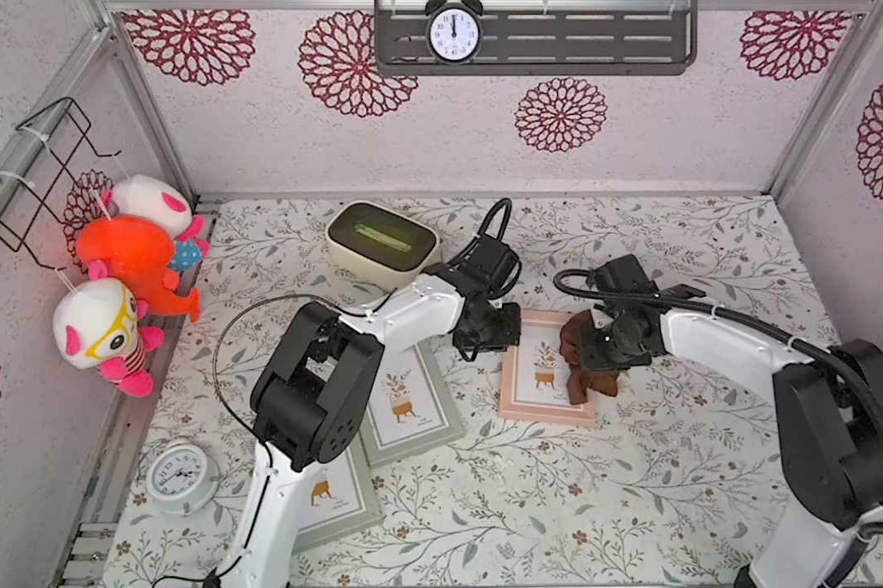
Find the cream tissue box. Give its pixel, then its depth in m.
(367, 245), 1.079 m
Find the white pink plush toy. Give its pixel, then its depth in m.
(151, 199), 0.958 m
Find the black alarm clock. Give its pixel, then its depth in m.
(454, 14), 0.906 m
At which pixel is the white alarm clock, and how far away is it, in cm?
(183, 476), 84.6 cm
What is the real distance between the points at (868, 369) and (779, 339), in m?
0.07
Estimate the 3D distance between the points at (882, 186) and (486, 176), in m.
0.68
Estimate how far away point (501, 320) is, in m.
0.91
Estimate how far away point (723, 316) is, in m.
0.63
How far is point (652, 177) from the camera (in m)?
1.27
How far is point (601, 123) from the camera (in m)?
1.17
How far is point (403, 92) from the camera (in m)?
1.10
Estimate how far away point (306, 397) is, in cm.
57.4
